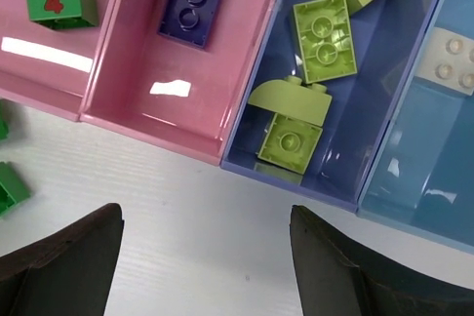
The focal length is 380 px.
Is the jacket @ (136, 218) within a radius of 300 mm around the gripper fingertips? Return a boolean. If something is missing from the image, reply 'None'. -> None
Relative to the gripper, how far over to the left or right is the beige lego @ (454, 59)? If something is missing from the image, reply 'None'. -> 150 mm to the right
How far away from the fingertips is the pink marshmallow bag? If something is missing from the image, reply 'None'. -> None
